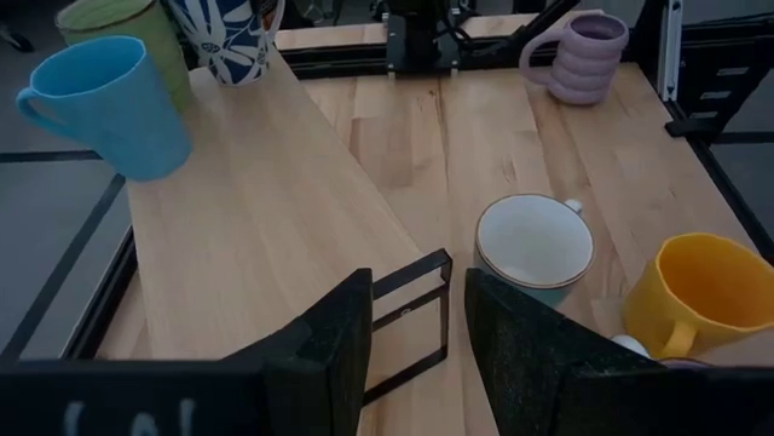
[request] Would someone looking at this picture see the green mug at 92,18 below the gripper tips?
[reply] no
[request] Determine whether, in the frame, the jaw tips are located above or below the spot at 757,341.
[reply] above
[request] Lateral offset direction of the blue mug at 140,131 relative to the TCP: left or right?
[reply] left
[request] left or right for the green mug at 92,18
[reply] left
